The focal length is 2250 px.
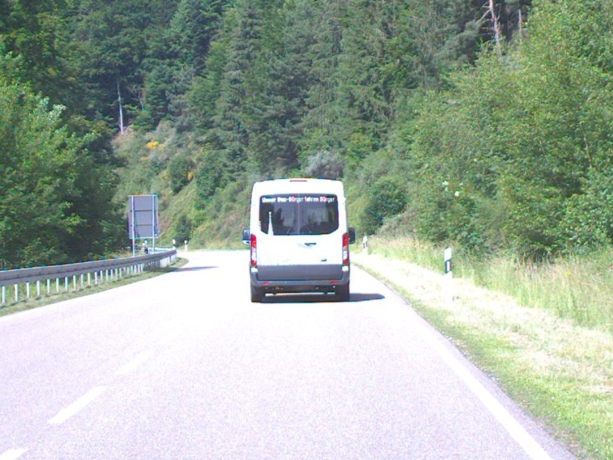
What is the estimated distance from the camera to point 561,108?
49.0 m

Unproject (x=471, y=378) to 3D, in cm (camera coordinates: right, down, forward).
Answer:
(163, 146, 2227)

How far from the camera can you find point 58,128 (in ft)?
251

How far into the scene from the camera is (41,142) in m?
70.3

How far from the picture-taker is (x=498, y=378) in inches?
886

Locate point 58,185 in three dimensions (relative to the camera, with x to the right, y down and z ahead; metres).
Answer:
(-8.38, -1.48, 76.27)

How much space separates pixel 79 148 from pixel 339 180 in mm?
33546

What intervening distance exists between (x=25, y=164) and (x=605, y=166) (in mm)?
26515

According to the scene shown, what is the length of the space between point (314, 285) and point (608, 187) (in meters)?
7.67

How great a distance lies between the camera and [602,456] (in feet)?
50.4

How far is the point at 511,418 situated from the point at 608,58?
3751 centimetres

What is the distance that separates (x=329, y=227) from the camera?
1729 inches

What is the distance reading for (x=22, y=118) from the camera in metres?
69.5

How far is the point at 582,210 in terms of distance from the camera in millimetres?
49097

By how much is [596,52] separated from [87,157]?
26.4m

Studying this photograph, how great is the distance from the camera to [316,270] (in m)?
43.6

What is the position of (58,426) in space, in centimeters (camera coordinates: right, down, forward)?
(-192, 151, 1737)
